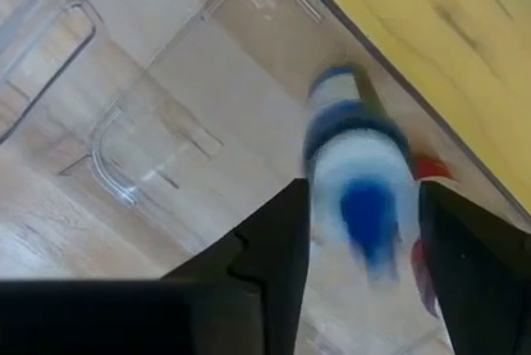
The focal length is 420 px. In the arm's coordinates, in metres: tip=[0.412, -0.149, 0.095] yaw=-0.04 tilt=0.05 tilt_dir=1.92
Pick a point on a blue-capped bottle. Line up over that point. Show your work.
Blue-capped bottle: at (355, 178)
Where the gripper would land: (367, 197)
Gap right in the picture ≈ -0.004 m
Gap up in the picture ≈ 0.010 m
Picture right, in the arm's axes = (cos(yaw), sin(yaw)) = (cos(-0.04), sin(-0.04)) = (0.999, -0.040)
Picture up, in the arm's axes = (-sin(yaw), cos(yaw)) = (0.040, 0.999)
Move = gap right × picture right + gap up × picture up = -0.004 × (0.999, -0.040) + 0.010 × (0.040, 0.999) = (-0.004, 0.010) m
Target = tip + move = (0.412, -0.149) + (-0.004, 0.010) = (0.408, -0.139) m
Length of the move = √((-0.004)² + 0.010²) = 0.011 m
Lined up before moving (within 0.02 m)? 0.011 < 0.02, so yes
